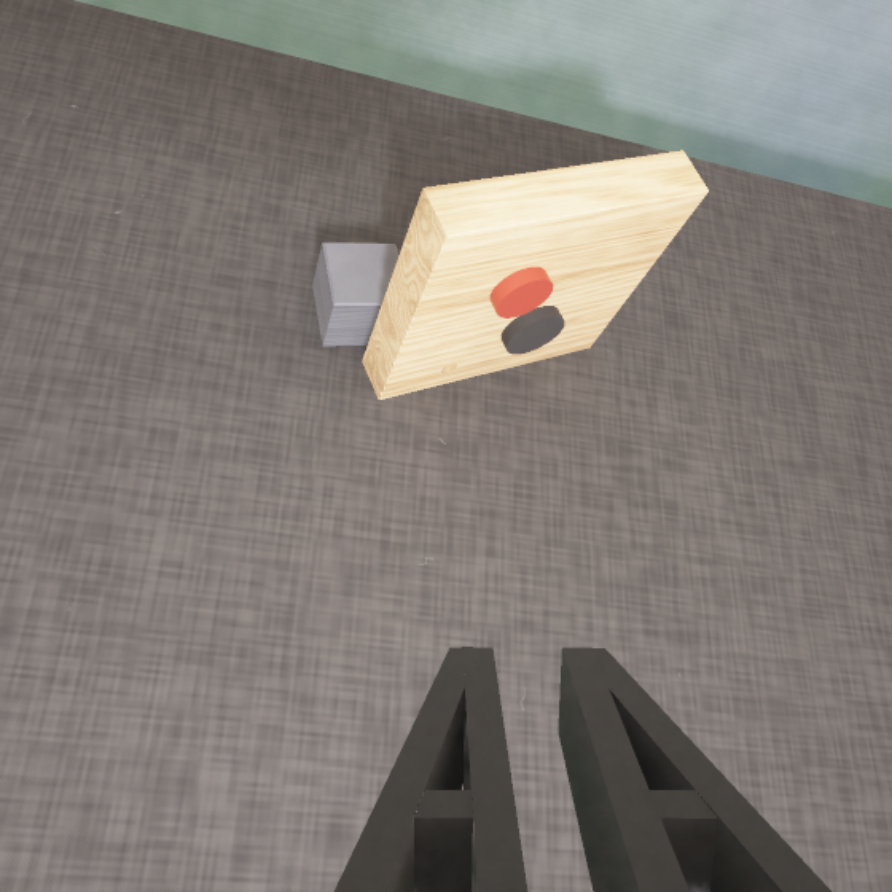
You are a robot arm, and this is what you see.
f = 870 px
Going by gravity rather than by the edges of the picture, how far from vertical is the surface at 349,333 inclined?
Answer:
0°
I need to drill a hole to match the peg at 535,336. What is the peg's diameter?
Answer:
3.2 centimetres
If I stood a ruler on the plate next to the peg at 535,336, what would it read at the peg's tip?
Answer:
0.7 centimetres
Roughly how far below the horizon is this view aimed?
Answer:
59°
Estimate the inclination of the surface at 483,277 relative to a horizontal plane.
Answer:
90°
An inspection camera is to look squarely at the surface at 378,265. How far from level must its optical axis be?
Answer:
90°
